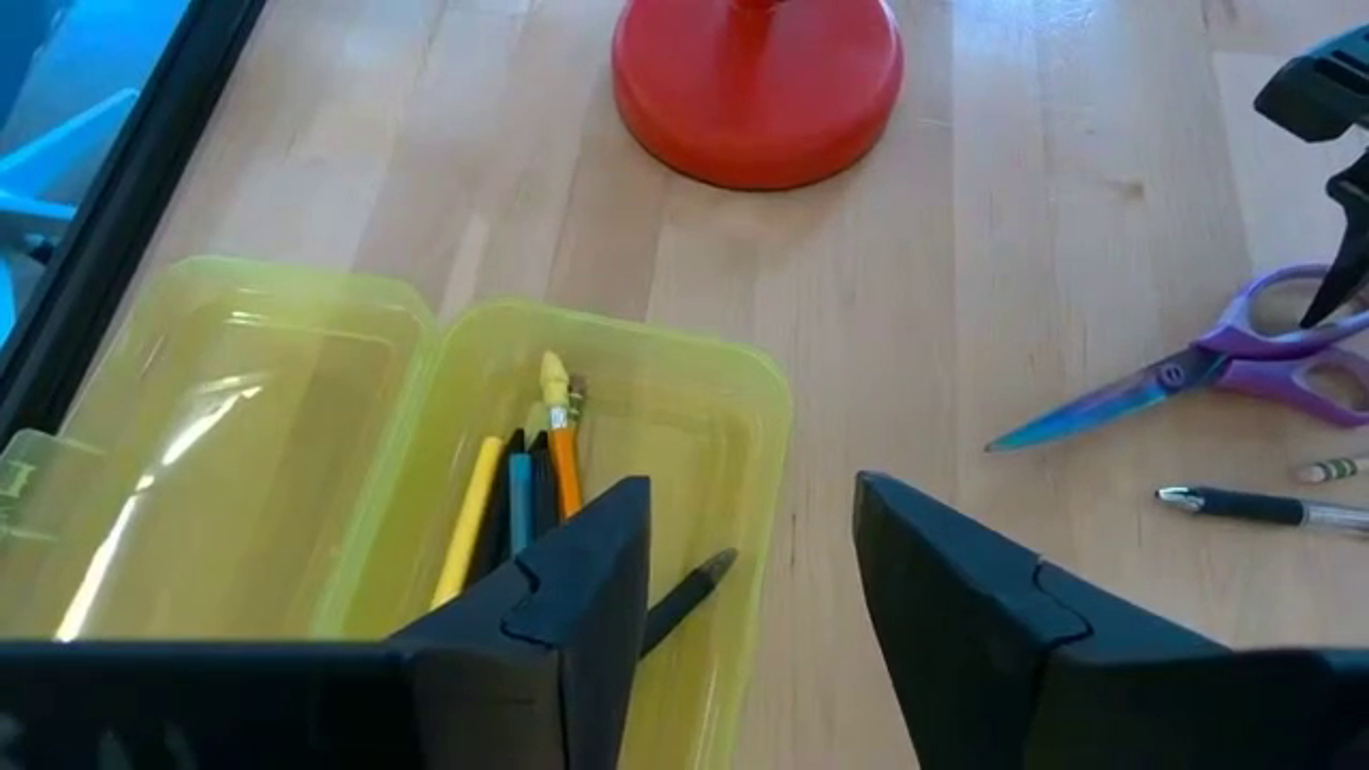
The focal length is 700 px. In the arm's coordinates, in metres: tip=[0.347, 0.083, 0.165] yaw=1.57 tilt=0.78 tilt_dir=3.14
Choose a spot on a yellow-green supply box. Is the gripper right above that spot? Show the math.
Yellow-green supply box: at (728, 386)
Spot straight below the gripper: (718, 629)
Offset right in the picture ≈ 0.006 m
Offset up in the picture ≈ 0.102 m
Picture right, in the arm's axes = (cos(yaw), sin(yaw)) = (cos(1.57), sin(1.57)) = (0.001, 1.000)
Picture up, in the arm's axes = (-sin(yaw), cos(yaw)) = (-1.000, 0.001)
Move = offset right · picture right + offset up · picture up = 0.006 · (0.001, 1.000) + 0.102 · (-1.000, 0.001) = (-0.102, 0.006) m
Target = tip + move = (0.347, 0.083) + (-0.102, 0.006) = (0.245, 0.089) m
Length of the move = √((-0.102)² + 0.006²) = 0.102 m
Lined up (within 0.02 m)? 0.102 ≥ 0.02, so no
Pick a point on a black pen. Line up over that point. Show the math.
Black pen: at (696, 589)
Spot straight below the gripper: (718, 629)
Offset right in the picture ≈ -0.009 m
Offset up in the picture ≈ 0.014 m
Picture right, in the arm's axes = (cos(yaw), sin(yaw)) = (cos(1.57), sin(1.57)) = (0.001, 1.000)
Picture up, in the arm's axes = (-sin(yaw), cos(yaw)) = (-1.000, 0.001)
Move = offset right · picture right + offset up · picture up = -0.009 · (0.001, 1.000) + 0.014 · (-1.000, 0.001) = (-0.014, -0.009) m
Target = tip + move = (0.347, 0.083) + (-0.014, -0.009) = (0.333, 0.074) m
Length of the move = √((-0.014)² + (-0.009)²) = 0.017 m
Lined up before the move (within 0.02 m)? 0.017 < 0.02, so yes
